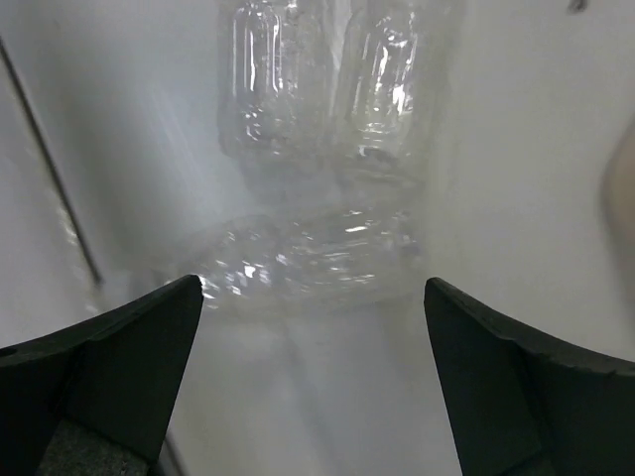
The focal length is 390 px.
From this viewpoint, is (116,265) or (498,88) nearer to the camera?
(498,88)

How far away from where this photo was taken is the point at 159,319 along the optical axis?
0.113 metres

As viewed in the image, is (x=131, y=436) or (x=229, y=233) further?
(x=229, y=233)

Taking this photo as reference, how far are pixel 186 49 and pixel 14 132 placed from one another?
0.148 meters

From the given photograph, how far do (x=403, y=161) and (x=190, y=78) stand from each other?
0.162 m

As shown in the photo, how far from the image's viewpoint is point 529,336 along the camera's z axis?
88 millimetres

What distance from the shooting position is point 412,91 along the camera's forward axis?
0.855 ft

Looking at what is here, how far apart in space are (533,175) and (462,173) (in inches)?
1.80

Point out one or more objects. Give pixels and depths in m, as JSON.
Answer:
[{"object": "crosswise bottle", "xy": [308, 263], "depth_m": 0.274}]

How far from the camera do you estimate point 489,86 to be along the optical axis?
10.05 inches

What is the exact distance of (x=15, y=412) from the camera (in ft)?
0.203

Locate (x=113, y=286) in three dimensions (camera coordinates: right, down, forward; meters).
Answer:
(-0.161, 0.039, 0.293)

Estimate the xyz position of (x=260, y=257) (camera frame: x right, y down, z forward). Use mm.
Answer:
(-47, 16, 278)

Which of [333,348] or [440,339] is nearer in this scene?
[440,339]

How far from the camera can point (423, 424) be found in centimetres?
27.3

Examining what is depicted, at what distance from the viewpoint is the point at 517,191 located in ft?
0.844

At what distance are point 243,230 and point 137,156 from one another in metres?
0.097

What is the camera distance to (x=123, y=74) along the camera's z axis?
28.2 centimetres
